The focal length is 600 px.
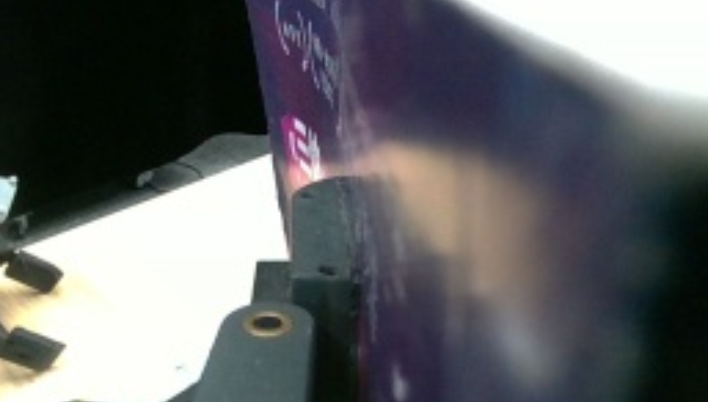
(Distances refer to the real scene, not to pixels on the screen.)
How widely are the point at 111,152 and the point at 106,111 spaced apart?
13.1 centimetres

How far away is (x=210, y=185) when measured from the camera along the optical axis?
0.651m

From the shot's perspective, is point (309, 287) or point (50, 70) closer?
point (309, 287)

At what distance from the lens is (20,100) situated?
52.45 inches

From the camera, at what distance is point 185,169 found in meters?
1.963

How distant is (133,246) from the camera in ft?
1.788

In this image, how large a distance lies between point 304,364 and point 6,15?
143.4cm

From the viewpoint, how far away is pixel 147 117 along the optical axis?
1.629 metres

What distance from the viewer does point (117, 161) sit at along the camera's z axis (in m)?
1.629

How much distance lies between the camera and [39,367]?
0.391 meters

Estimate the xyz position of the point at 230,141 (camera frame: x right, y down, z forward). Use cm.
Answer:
(-40.2, -19.1, 190.4)

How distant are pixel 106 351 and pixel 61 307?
0.072 meters

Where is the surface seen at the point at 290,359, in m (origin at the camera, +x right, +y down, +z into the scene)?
(-0.008, 0.019, 0.073)

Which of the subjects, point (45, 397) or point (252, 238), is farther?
point (252, 238)

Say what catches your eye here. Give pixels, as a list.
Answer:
- purple book [444,174]

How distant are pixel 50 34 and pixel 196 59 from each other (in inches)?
16.66

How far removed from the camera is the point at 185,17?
1562 mm

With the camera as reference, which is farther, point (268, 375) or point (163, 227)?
point (163, 227)
